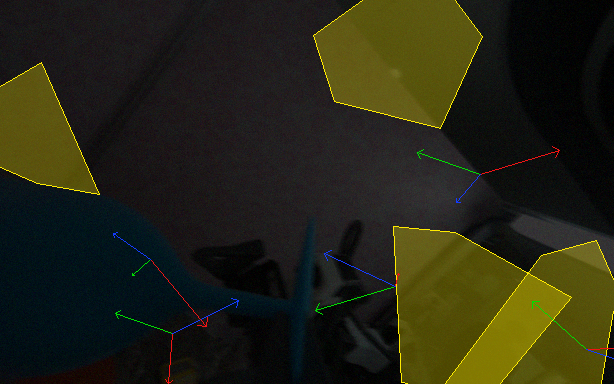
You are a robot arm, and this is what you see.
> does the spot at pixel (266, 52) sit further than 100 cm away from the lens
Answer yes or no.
no
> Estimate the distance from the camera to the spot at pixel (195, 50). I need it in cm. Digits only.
63.3
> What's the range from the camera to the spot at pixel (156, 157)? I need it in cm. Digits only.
68.9
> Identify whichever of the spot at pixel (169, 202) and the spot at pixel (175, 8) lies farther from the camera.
spot at pixel (169, 202)
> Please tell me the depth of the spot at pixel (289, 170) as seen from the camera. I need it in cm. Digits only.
73.9
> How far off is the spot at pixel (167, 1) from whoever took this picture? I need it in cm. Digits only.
52.0
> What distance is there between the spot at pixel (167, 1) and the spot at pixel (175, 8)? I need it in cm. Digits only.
3.5
